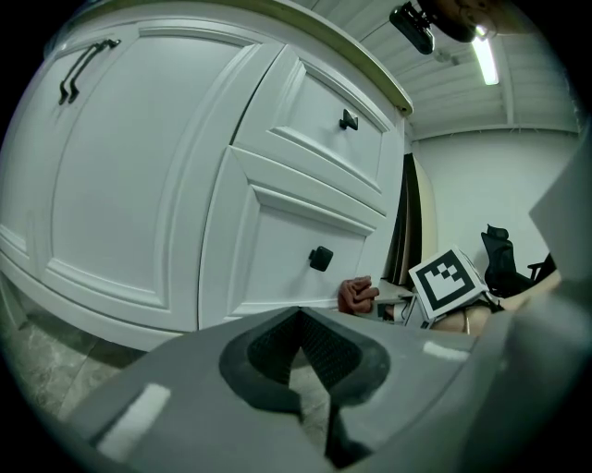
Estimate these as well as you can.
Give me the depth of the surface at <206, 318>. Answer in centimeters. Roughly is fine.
The depth is 14 cm.
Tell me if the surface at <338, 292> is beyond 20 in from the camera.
nope
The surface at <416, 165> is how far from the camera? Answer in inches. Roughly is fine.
The camera is 54 in from the surface at <416, 165>.
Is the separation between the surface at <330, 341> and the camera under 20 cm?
yep
